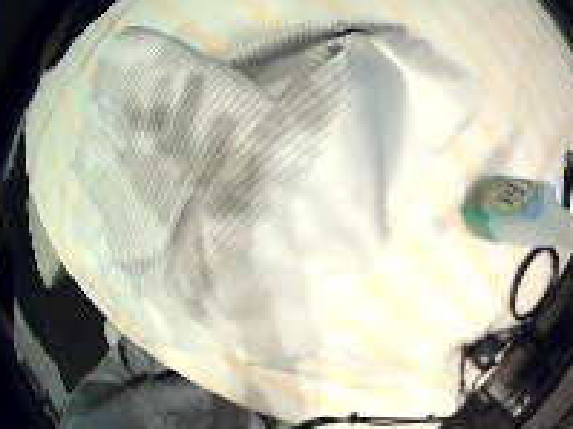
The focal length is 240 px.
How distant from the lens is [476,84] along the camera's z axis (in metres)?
0.19

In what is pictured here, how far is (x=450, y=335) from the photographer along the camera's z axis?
235 mm

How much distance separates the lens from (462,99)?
193mm

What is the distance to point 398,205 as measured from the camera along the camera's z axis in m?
0.21

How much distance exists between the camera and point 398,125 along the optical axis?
19.9cm
